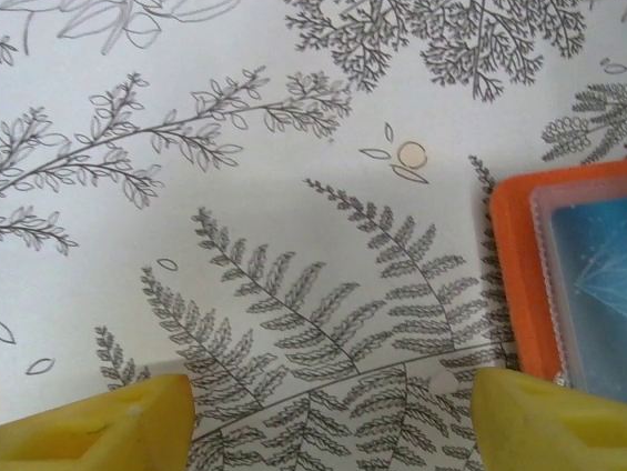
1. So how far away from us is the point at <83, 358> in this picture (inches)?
4.2 inches
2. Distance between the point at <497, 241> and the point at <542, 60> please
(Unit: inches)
2.1 inches
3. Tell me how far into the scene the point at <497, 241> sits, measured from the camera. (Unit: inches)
4.2 inches
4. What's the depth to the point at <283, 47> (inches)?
4.5 inches
